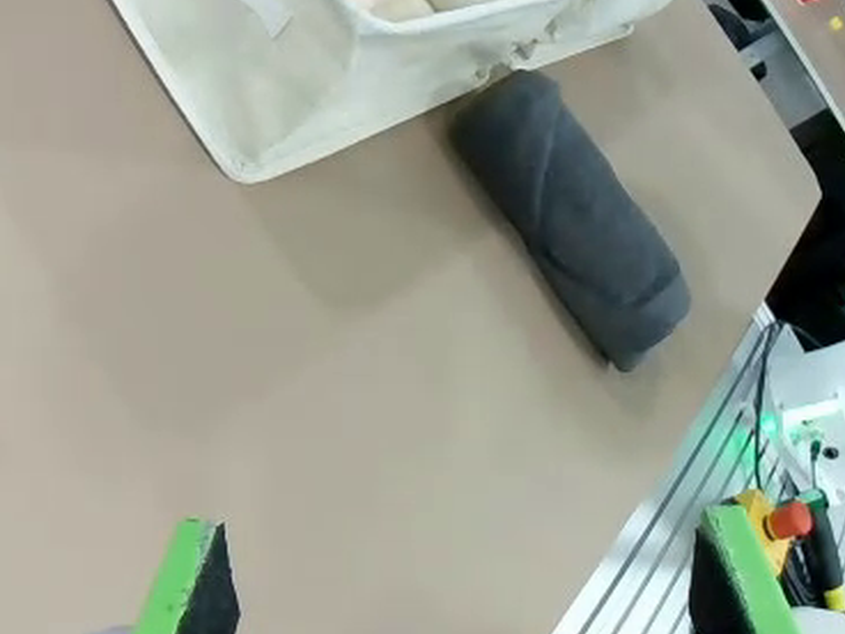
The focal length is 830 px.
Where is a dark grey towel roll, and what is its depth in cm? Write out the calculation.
Pixel: (607, 263)
Edges: (489, 93), (660, 340)
Span in pixels = √((660 − 489)² + (340 − 93)²) = 300 px
True span ≈ 20.5 cm
Depth = focal length × true span / span in pixels = 830 × 20.5 / 300 = 56.7 cm
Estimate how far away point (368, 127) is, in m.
0.52
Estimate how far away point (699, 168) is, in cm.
84.2
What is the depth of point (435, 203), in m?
0.55
